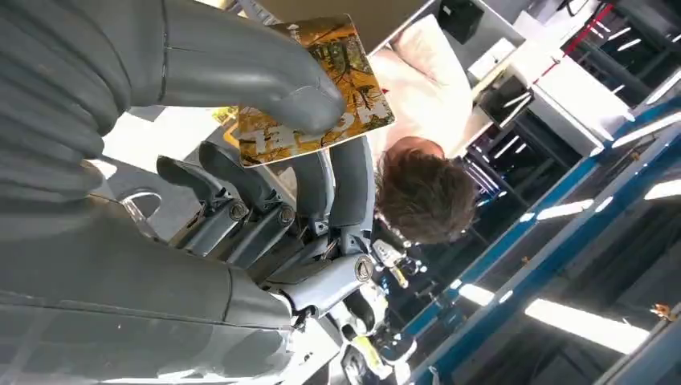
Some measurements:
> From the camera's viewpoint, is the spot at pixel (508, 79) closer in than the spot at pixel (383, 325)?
no
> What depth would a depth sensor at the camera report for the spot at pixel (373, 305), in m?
approx. 2.07 metres
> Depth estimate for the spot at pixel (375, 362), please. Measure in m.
approx. 2.07 metres
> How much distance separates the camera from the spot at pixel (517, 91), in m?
approx. 3.16 metres
